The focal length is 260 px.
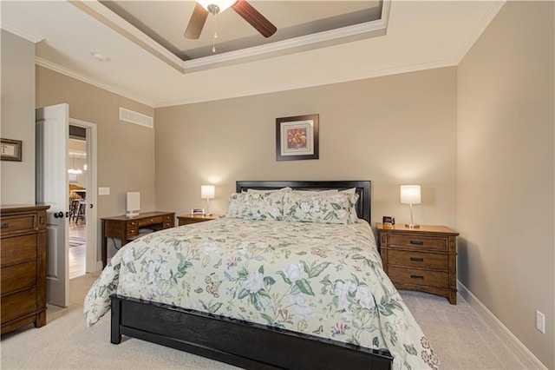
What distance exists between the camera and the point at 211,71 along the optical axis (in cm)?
356

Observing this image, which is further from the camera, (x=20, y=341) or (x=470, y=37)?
(x=470, y=37)

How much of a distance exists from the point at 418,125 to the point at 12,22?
449 cm

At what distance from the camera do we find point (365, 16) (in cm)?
280

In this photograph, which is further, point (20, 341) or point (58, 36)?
point (58, 36)

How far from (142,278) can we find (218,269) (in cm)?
66

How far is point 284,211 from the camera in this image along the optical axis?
3.18 meters

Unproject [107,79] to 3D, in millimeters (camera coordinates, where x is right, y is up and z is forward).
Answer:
(-2477, 1532, 3758)

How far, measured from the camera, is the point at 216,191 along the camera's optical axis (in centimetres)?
449

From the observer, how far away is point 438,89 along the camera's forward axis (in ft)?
10.8

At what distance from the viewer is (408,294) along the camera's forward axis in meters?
3.03

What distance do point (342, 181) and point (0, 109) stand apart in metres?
3.78

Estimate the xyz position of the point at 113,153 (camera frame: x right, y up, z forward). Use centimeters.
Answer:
(-259, 50, 407)

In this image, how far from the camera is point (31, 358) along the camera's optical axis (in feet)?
6.08

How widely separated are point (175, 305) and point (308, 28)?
10.1 feet

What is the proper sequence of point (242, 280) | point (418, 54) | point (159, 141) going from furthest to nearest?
point (159, 141), point (418, 54), point (242, 280)

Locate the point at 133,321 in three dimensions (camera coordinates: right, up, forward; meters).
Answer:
(-1.10, -1.04, 1.97)

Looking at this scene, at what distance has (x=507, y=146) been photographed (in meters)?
2.08

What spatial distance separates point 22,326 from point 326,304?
252 cm

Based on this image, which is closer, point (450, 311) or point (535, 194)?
point (535, 194)

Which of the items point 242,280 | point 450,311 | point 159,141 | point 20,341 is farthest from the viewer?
point 159,141

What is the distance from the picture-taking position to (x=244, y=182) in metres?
4.21

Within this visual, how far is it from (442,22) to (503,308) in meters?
2.60
